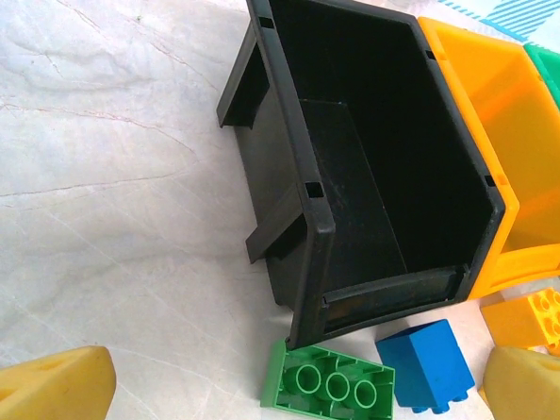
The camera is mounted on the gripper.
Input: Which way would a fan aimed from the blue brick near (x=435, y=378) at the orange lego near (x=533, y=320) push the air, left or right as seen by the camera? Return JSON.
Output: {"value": "right"}
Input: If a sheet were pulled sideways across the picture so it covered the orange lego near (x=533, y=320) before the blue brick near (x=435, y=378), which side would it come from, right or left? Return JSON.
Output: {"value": "right"}
